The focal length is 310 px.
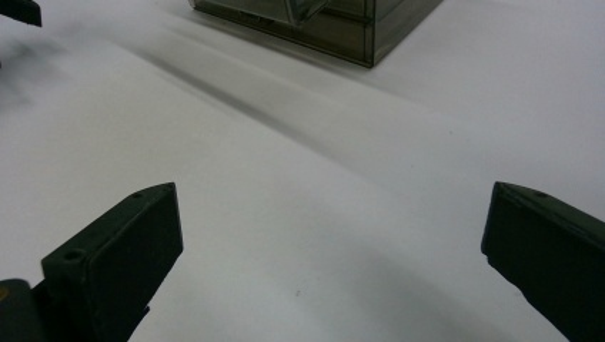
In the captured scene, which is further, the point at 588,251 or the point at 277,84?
the point at 277,84

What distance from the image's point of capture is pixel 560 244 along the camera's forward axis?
6.8cm

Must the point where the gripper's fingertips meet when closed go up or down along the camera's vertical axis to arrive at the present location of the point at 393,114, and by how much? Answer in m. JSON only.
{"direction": "up", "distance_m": 0.046}

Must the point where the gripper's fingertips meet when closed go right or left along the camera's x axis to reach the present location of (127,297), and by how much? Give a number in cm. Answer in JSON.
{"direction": "left", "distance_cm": 4.7}

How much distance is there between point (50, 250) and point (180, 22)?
255mm

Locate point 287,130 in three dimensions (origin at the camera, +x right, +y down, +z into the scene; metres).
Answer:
(-0.009, -0.028, 0.209)

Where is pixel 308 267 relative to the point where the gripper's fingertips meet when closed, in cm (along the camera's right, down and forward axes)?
(-0.5, 3.9, 3.9)

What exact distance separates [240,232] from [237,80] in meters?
0.137

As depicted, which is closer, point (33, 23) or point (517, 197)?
point (517, 197)

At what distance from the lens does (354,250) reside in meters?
0.153

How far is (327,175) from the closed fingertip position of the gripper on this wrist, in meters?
0.070

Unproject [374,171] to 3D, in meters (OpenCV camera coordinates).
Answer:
(0.042, 0.000, 0.179)

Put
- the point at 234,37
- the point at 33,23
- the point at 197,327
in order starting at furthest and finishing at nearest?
the point at 33,23
the point at 234,37
the point at 197,327

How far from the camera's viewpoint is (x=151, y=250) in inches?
2.98

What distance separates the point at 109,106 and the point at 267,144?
0.154 meters

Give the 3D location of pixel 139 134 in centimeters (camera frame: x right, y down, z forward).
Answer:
(-12.1, -2.8, 23.0)

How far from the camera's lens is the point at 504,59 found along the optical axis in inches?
8.59

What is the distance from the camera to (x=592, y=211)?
0.146 meters

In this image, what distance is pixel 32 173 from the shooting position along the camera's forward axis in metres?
0.223

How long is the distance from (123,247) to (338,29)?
212mm

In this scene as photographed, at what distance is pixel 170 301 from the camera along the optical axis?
15.2cm

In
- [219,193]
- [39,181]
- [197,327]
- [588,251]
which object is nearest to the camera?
[588,251]

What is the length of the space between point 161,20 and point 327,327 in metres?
0.352

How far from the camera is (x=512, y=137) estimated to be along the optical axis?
17.8cm

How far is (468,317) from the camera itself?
0.128m

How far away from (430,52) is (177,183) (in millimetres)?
206

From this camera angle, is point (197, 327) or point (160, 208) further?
point (197, 327)
